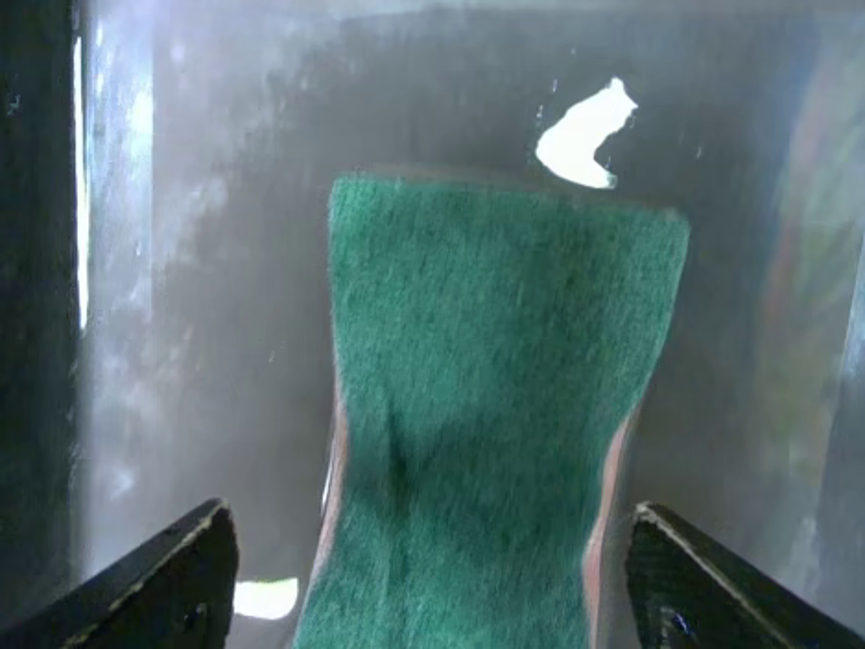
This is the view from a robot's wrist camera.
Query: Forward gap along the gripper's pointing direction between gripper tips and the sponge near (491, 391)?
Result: ~0.7 cm.
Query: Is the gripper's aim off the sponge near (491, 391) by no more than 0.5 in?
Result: No.
